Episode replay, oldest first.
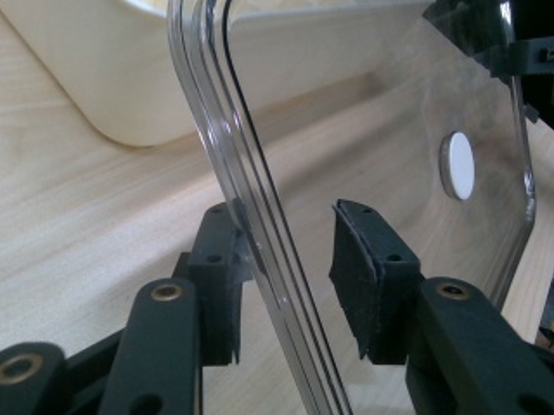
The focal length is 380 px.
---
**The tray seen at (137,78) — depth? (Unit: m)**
Approximately 0.147 m

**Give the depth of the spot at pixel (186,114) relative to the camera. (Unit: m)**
Approximately 0.182 m

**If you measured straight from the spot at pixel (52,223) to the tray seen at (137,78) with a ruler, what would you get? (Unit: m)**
Approximately 0.069 m

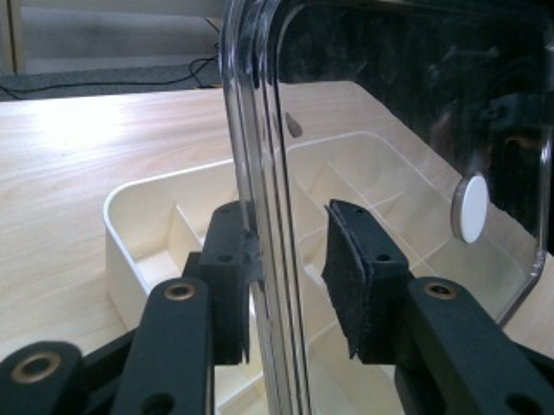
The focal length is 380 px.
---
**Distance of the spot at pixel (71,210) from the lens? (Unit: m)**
Approximately 0.281 m

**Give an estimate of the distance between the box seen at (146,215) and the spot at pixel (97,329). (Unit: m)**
Approximately 0.079 m

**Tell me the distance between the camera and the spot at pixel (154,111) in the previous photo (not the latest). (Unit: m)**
Approximately 0.165 m

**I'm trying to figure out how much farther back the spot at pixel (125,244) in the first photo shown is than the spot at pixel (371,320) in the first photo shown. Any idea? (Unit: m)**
Approximately 0.081 m

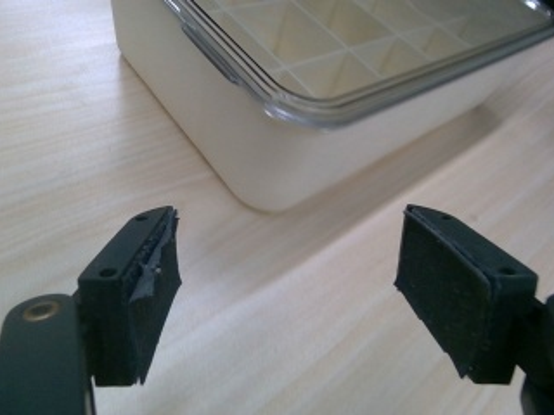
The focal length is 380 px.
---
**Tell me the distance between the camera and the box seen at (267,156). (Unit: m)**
Approximately 0.177 m

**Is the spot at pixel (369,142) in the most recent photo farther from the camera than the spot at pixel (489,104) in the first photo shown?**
No

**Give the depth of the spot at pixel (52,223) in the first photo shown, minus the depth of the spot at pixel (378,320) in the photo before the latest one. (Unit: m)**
0.072 m

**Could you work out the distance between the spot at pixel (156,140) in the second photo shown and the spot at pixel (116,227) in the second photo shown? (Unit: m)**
Approximately 0.161 m

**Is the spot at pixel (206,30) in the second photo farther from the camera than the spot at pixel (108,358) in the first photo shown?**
Yes

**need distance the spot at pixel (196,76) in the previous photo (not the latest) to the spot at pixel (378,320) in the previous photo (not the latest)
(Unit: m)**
Approximately 1.812 m

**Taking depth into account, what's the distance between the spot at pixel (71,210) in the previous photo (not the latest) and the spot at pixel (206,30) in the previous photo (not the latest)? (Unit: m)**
Approximately 2.019 m

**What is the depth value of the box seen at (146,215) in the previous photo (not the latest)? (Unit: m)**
Approximately 0.248 m

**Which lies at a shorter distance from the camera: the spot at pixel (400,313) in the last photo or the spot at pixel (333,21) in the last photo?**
The spot at pixel (400,313) in the last photo

